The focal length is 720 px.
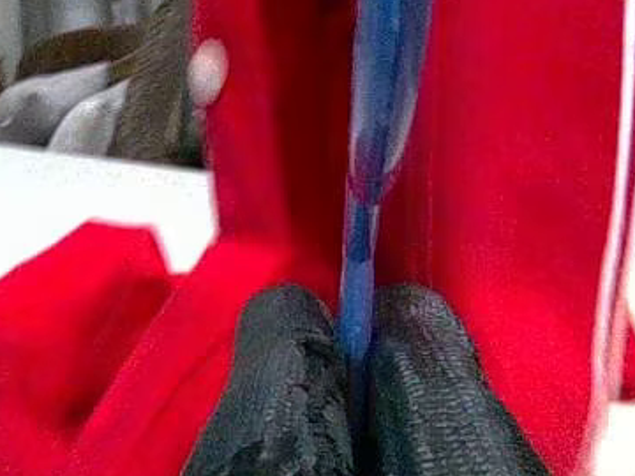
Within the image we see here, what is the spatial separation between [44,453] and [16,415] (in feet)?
0.082

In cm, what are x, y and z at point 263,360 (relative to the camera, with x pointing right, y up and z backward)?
(-0.6, -1.3, -7.3)

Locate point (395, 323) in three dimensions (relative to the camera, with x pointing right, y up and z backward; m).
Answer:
(0.009, -0.010, -0.082)

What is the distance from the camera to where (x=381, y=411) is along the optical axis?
0.070 meters

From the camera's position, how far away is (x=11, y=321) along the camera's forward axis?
0.330 meters

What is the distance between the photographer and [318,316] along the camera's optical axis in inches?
3.28

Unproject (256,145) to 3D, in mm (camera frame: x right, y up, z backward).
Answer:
(-15, 22, -171)

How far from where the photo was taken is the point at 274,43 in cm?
16.2

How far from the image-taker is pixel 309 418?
6.5 centimetres

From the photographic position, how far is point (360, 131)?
78 mm

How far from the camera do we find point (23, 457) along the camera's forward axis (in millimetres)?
264

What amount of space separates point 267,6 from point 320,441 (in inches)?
4.69

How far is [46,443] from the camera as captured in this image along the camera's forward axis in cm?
27.3

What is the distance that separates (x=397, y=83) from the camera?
7.5 cm

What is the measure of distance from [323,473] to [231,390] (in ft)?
0.047
